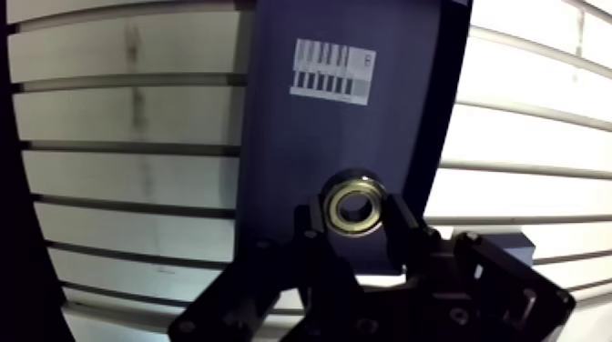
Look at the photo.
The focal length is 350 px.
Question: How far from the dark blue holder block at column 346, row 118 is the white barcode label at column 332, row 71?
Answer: About 3.2 cm.

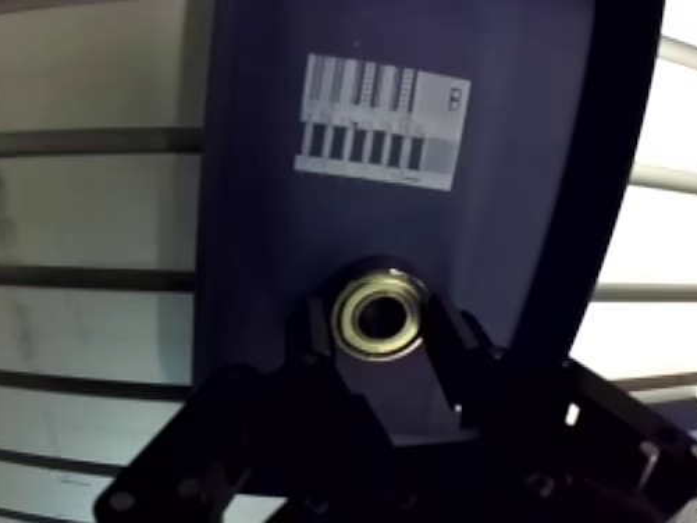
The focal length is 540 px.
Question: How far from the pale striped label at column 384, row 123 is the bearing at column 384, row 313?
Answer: About 6.3 cm.

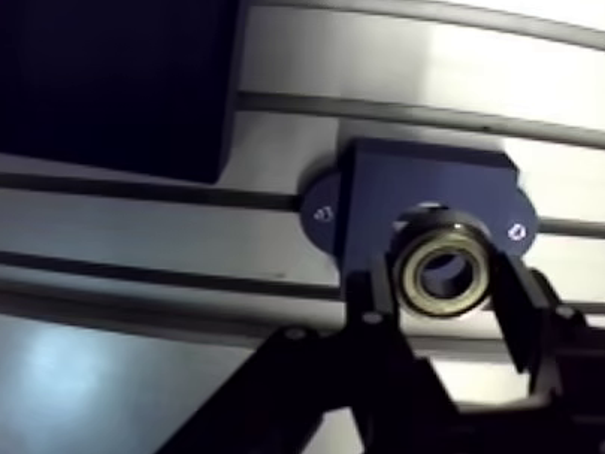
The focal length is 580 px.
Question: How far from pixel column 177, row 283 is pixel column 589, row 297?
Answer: About 23.3 cm.

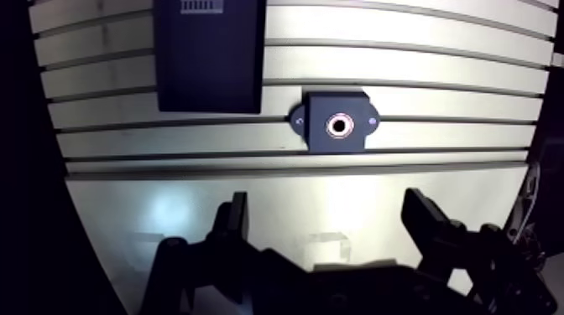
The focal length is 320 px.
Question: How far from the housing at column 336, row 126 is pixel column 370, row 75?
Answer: About 7.9 cm.

